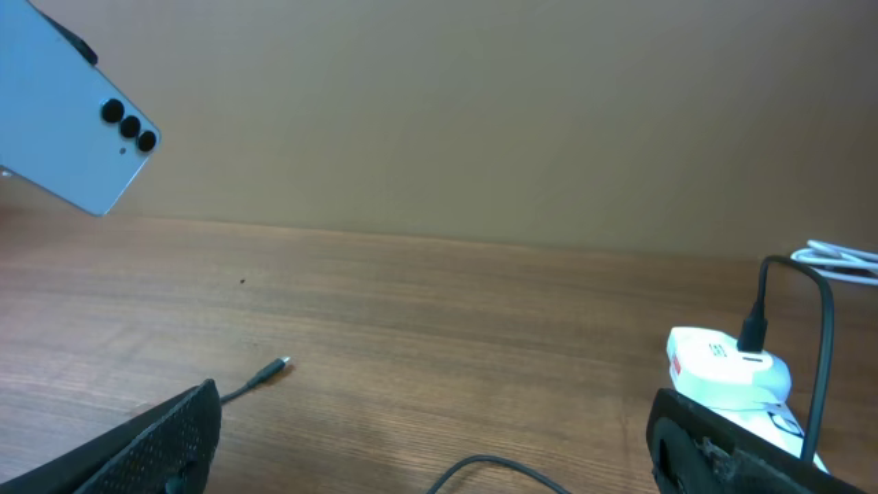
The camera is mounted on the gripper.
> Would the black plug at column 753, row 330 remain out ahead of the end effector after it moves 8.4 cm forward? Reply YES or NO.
YES
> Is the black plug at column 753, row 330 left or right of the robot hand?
right
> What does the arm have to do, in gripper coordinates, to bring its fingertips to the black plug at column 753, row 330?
right 22.7 cm, then down 11.4 cm, then forward 19.1 cm
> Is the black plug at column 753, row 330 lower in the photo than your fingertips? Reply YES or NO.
NO
